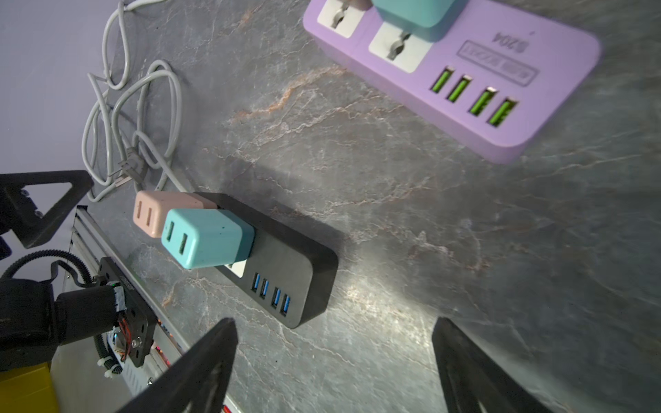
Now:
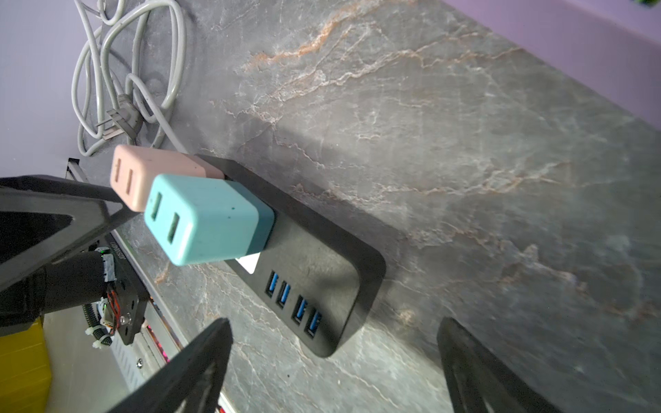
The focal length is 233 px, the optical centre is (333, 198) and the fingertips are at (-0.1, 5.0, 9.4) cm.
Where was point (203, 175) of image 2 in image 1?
[202, 207]
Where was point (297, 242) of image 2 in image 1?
[271, 248]
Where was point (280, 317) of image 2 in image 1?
[267, 312]
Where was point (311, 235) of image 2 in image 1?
[281, 242]
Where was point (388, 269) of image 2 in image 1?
[339, 262]
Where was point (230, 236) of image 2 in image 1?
[222, 246]
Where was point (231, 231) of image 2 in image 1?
[223, 243]
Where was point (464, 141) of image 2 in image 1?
[378, 166]
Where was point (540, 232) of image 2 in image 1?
[425, 222]
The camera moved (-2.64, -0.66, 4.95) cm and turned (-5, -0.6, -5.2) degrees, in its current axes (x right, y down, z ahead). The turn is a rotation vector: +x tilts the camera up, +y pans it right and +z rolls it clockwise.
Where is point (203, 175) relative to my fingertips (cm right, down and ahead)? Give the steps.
In image 1: (202, 207)
Lens distortion: small
Without the rotation = (202, 207) rotated by (5, 0.6, 5.2) degrees = (205, 175)
Parallax in x = 205 - 203 = 2 px, too small to triangulate
Depth by eye ~ 13.6 cm
Right of the camera = (x - centre x) * depth / focal length = (203 - 333) * 13.6 / 233 = -7.6 cm
Down from the camera = (y - centre y) * depth / focal length = (175 - 198) * 13.6 / 233 = -1.3 cm
Offset = (right, down, depth) - fingertips = (-7.6, -1.3, 13.6) - (-0.1, 5.0, 9.4) = (-7.5, -6.3, 4.2) cm
Would closing now pinch that exact spot? no
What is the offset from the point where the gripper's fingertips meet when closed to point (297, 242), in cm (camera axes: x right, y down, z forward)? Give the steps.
In image 1: (271, 248)
Lens distortion: small
Without the rotation = (271, 248) rotated by (5, 0.6, 5.2) degrees = (271, 221)
Parallax in x = 271 - 297 = -26 px
Pixels from centre = 271 - 333 = -62 px
Depth = (focal length * move right - pixels from centre * move ahead) / parallax = (233 * (-2.64) - (-62) * 4.95) / (-26) = (-615.12 - (-306.9)) / (-26) = -308.22 / (-26) = 11.9 cm
Right of the camera = (x - centre x) * depth / focal length = (297 - 333) * 11.9 / 233 = -1.8 cm
Down from the camera = (y - centre y) * depth / focal length = (242 - 198) * 11.9 / 233 = 2.2 cm
Offset = (right, down, depth) - fingertips = (-1.8, 2.2, 11.9) - (-0.1, 5.0, 9.4) = (-1.7, -2.8, 2.5) cm
Would closing now pinch that exact spot? no
